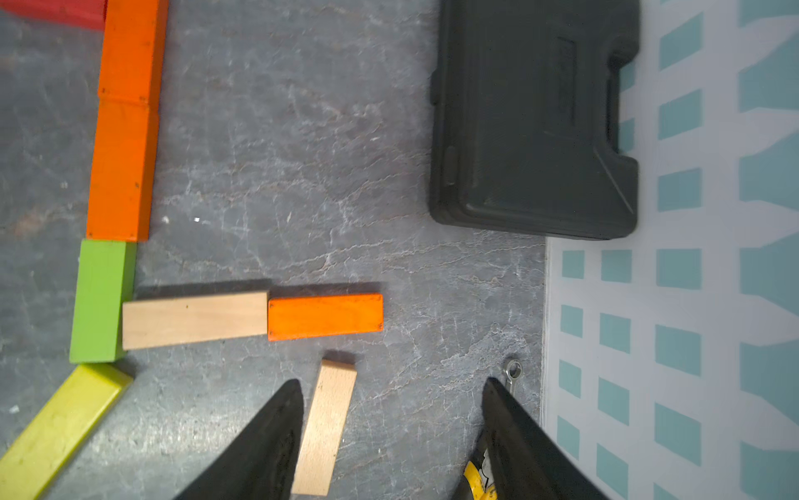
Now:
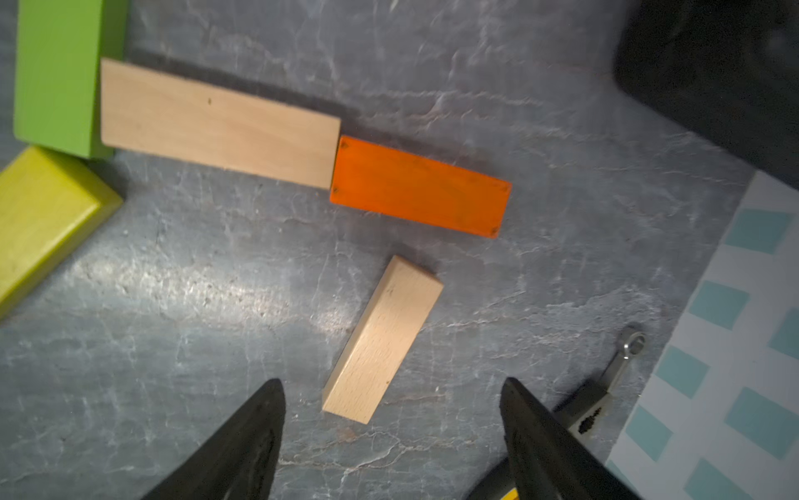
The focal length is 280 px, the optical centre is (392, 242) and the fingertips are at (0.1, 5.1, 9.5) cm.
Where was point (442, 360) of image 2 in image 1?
[376, 426]
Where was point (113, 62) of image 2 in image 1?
[130, 303]
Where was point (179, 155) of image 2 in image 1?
[170, 342]
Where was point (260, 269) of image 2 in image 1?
[230, 398]
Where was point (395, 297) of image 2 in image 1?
[325, 390]
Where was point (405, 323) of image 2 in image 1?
[336, 407]
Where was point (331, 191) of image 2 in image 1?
[268, 334]
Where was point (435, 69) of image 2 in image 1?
[321, 242]
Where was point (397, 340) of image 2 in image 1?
[334, 421]
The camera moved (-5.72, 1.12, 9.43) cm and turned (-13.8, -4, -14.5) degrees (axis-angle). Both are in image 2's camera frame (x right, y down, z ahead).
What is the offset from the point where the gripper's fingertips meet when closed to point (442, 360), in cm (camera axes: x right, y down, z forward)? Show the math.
Same point in image 1: (376, 426)
Lens distortion: small
With the camera's turn undone = (376, 426) rotated by (13.8, 4, 14.5) degrees = (364, 335)
Shift in x = 364 − 442 = -78 px
Pixels from centre = 364 − 392 = -28 px
Depth = (focal length × move right − pixels from centre × move ahead) / shift = (280 × (-5.72) − (-28) × 9.43) / (-78) = (-1601.6 − (-264.04)) / (-78) = -1337.56 / (-78) = 17.1 cm
Right of the camera ≈ 3.0 cm
Down from the camera ≈ 6.8 cm
From the fingertips = (right, down, depth) − fingertips = (3.0, 6.8, 17.1) − (0.1, 5.1, 9.5) = (2.9, 1.7, 7.6) cm
Between the fingers? no
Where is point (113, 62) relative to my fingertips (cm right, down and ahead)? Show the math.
Same point in image 1: (130, 303)
Lens distortion: small, but non-square pixels can throw off triangulation
Estimated depth ≈ 10.7 cm
Right of the camera ≈ -10.7 cm
Down from the camera ≈ -6.4 cm
From the fingertips = (right, down, depth) − fingertips = (-10.7, -6.4, 10.7) − (0.1, 5.1, 9.5) = (-10.8, -11.5, 1.2) cm
Between the fingers? no
